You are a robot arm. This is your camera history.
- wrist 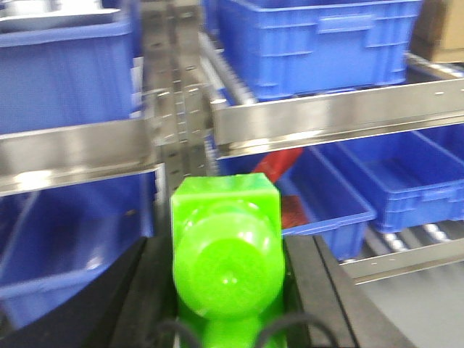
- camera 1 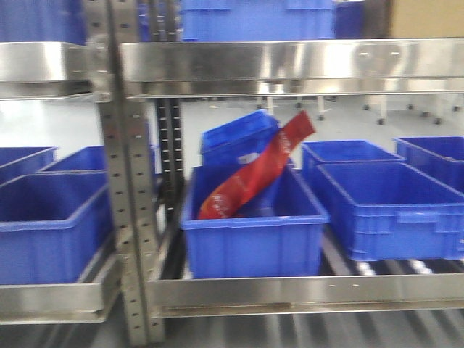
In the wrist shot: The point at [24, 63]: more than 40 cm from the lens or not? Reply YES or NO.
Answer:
YES.
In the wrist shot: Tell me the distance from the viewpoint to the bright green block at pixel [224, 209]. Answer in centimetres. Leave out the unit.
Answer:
10.0
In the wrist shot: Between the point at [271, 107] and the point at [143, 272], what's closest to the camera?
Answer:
point at [143, 272]
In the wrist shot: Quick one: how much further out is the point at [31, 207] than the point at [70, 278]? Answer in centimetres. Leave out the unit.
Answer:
22.5
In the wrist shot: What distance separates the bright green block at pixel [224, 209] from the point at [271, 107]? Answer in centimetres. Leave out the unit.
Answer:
57.5
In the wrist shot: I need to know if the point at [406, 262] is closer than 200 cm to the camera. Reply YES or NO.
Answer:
YES.
